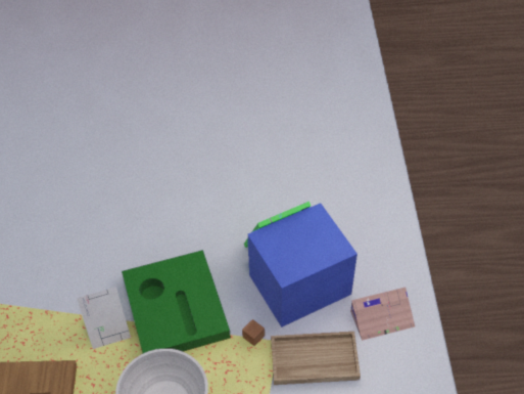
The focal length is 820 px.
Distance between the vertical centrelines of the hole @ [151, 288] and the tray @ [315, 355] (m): 0.219
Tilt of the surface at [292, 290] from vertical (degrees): 0
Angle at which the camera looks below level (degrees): 51
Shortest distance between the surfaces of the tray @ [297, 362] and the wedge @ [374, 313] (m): 0.008
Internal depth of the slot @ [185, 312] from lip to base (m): 0.010
